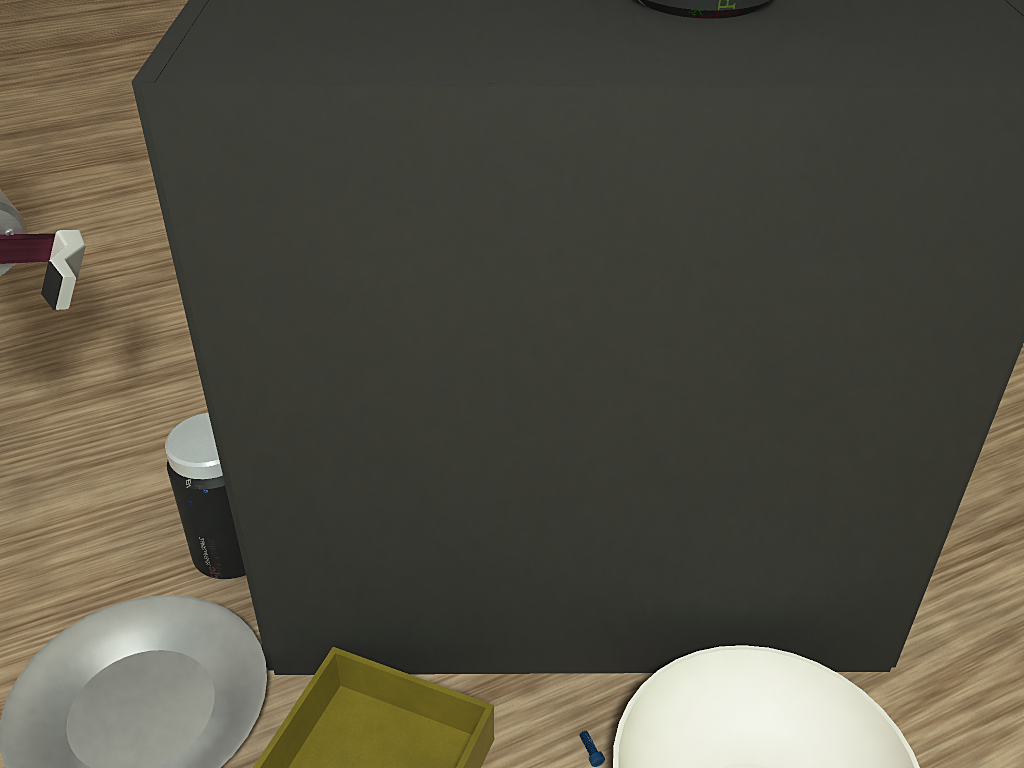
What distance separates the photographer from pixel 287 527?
0.60 m

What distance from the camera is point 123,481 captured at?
829 mm

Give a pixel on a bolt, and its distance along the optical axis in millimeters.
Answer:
(592,750), 637 millimeters

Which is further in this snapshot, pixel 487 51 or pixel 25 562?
pixel 25 562

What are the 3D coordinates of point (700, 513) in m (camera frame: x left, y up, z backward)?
(-0.109, -0.075, -0.595)

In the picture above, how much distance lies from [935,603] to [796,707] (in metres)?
0.16

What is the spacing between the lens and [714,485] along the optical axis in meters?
0.58

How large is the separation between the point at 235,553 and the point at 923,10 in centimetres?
54.9

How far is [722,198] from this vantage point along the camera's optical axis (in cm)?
46.7

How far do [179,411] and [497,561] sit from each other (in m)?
0.41

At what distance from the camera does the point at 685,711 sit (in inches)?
25.32

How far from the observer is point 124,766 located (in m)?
0.63

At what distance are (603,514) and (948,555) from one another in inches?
13.12

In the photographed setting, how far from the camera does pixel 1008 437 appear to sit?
0.88 m

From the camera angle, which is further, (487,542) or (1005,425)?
(1005,425)

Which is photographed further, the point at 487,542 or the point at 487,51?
the point at 487,542

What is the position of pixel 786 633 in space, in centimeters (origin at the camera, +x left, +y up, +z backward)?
(-17.8, -16.1, -66.5)

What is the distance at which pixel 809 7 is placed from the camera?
513mm
